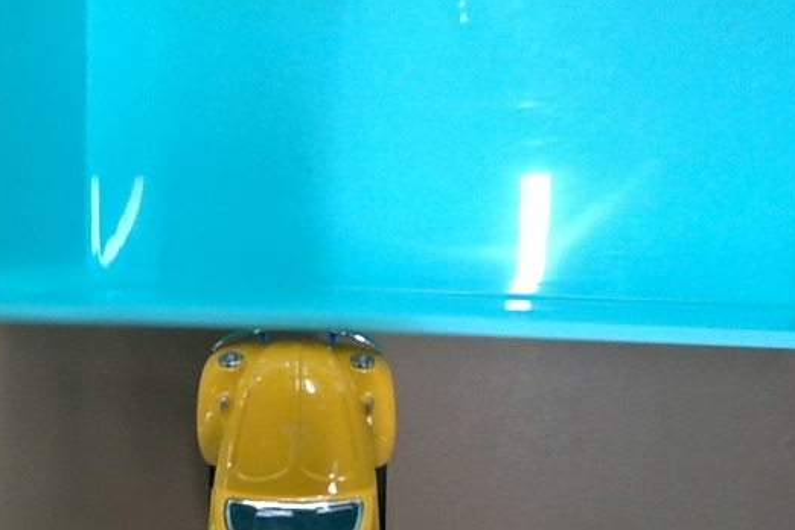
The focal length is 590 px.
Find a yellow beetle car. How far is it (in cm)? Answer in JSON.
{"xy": [297, 413], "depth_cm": 13.1}
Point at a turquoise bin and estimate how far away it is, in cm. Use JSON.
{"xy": [567, 154], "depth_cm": 21.8}
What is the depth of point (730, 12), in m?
0.21
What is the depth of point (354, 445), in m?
0.13
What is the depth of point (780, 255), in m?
0.22
